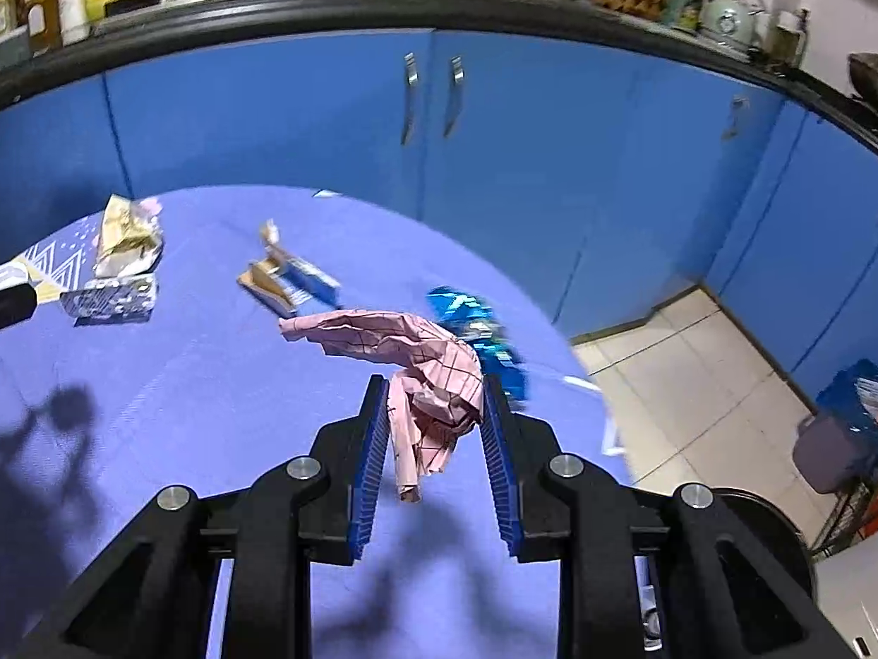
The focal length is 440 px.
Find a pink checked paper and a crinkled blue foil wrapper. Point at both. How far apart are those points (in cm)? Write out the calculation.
Pink checked paper: pixel (435, 390), depth ≈ 11.4 cm
Crinkled blue foil wrapper: pixel (459, 313), depth ≈ 27.3 cm
Offset in the image plane ≈ 1.7 cm
Depth offset = 27.3 - 11.4 = 15.9 cm
Total distance = √(offset in the image plane² + depth offset²) = √(1.7² + 15.9²) = 16.0 cm
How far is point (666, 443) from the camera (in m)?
0.867
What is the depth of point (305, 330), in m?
0.132
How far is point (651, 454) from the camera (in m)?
0.843
